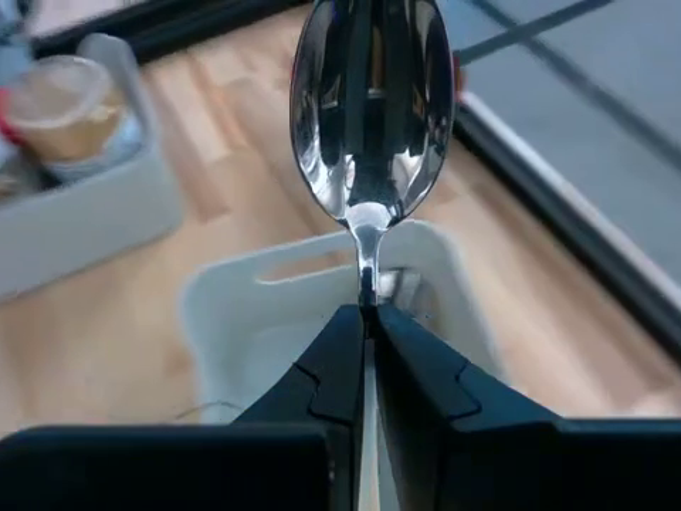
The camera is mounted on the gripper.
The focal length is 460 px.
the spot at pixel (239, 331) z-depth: 28.4 cm
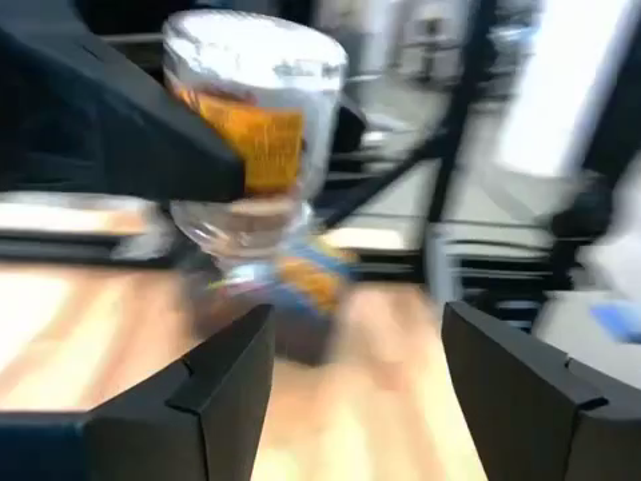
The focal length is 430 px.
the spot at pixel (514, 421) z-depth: 7.4 cm
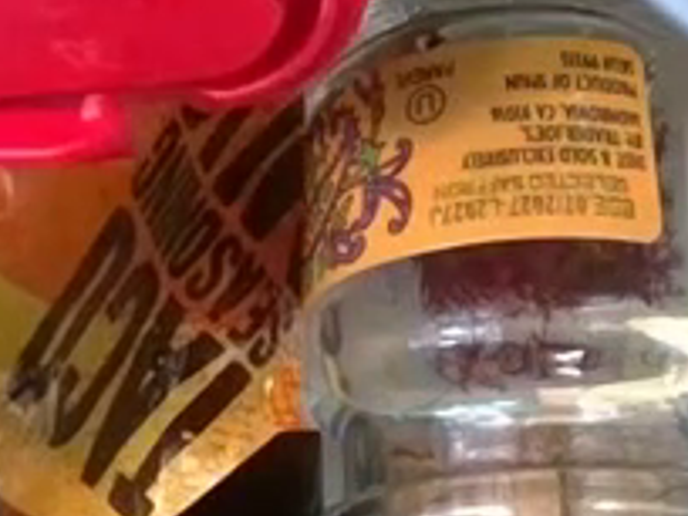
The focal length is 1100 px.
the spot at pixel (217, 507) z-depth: 8.6 cm
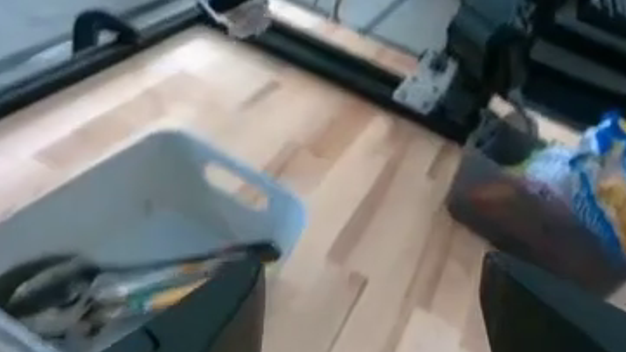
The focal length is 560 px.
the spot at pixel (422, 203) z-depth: 58.5 cm
